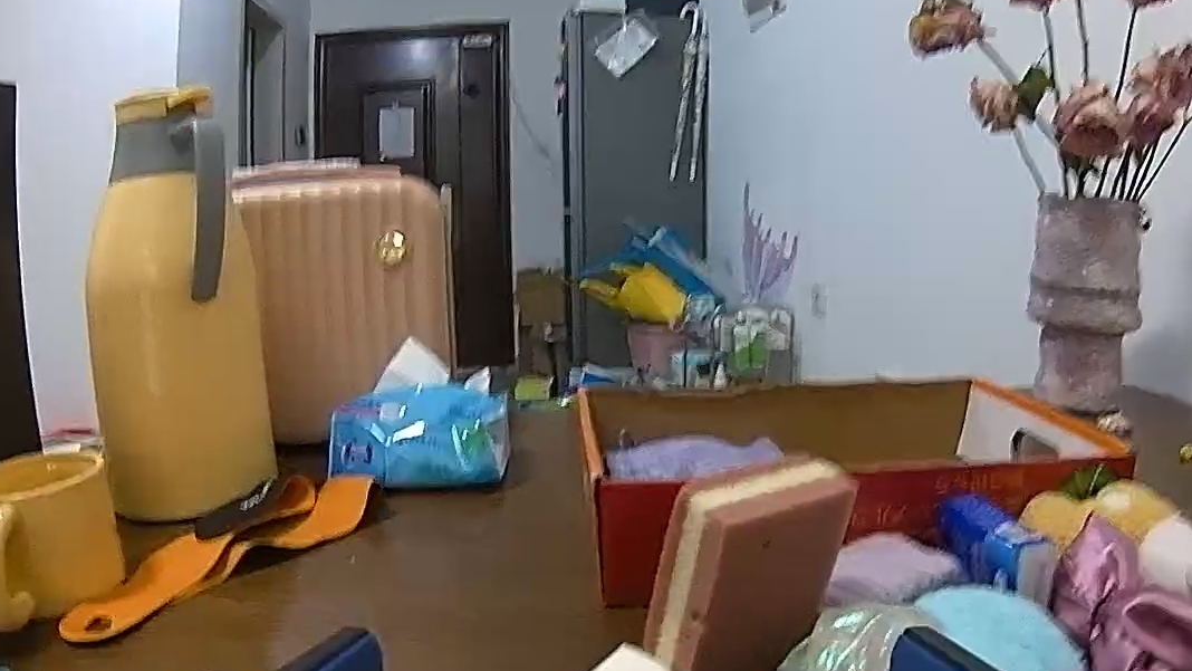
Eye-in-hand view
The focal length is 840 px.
Q: If the gripper were lined up over the pink-and-yellow sponge but meant to reach the blue tissue pack, which way should it shift in the image, right or left?
A: left
Q: Would light from a torch held at the yellow jug have to travel left or right across the picture to reach the pink-and-yellow sponge?
A: right
Q: Suppose the yellow mug and a cup placed at the exact middle of the image trade positions. Which way does the cup travel, right or left?
A: left
Q: If the yellow mug is tapped gently on its right side as the camera sees it, so it shifts a bit, are the blue tissue pack and the yellow mug further apart or closer together afterwards?
A: further apart
Q: The yellow jug lands on which side, right or left, if the image is flipped top-to-bottom?
A: left
Q: Making a collage where they overlap and the real depth order is kept, which of the yellow jug or the pink-and-yellow sponge goes behind?
A: the yellow jug
